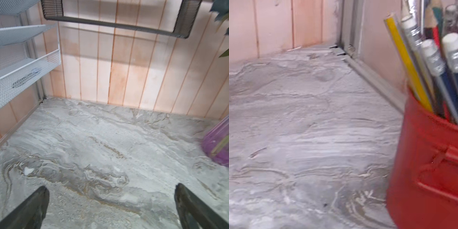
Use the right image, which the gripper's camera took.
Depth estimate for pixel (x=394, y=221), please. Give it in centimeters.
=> Looks like 31.8cm.
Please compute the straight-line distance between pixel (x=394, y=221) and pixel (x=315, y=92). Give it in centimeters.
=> I'd say 21.4cm.
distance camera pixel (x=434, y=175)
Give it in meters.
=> I'd estimate 0.257m.
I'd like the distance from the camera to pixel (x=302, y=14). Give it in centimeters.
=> Somewhere near 56.1cm.
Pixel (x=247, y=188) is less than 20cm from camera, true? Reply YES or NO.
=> NO
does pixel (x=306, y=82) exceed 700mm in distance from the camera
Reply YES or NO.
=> NO
